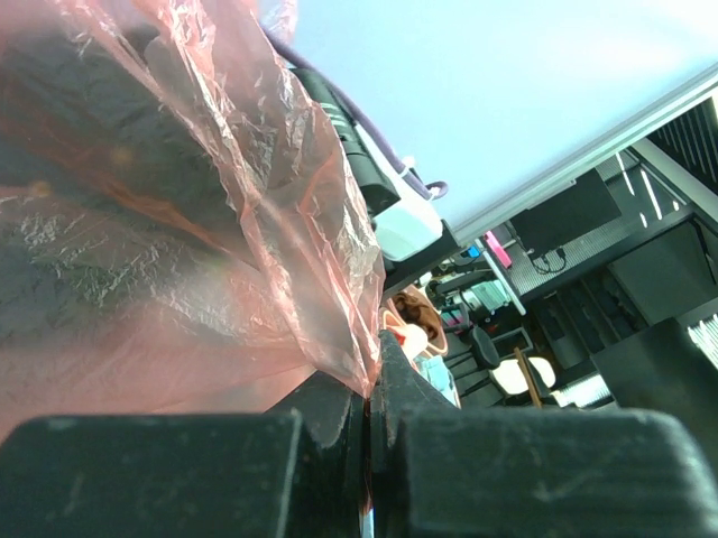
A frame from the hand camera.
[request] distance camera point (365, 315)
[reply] approx. 11.3 centimeters
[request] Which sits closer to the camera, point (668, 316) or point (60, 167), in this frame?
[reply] point (60, 167)
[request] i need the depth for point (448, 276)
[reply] approx. 164.5 centimeters
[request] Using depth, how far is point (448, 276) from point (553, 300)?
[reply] approx. 367.1 centimeters
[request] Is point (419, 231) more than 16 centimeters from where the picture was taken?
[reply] yes
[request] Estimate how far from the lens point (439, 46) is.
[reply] approx. 72.6 centimeters
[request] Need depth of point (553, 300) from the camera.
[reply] approx. 488.9 centimeters
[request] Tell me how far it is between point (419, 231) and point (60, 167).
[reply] approx. 27.3 centimeters
